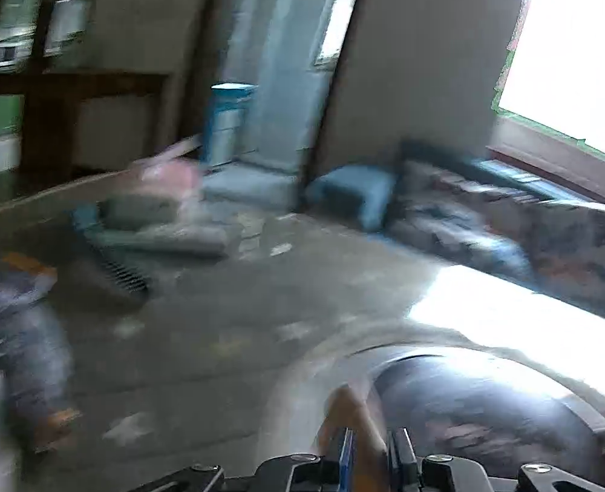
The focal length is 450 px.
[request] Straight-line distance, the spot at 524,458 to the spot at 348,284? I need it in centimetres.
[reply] 24.9 cm
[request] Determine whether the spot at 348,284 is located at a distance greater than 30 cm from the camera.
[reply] Yes
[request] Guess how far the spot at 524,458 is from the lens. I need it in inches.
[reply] 9.9 in
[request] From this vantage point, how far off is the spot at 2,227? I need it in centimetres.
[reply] 42.0 cm
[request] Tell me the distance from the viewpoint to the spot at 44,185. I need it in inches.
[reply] 90.7 in
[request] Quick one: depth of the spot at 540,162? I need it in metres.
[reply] 2.382 m
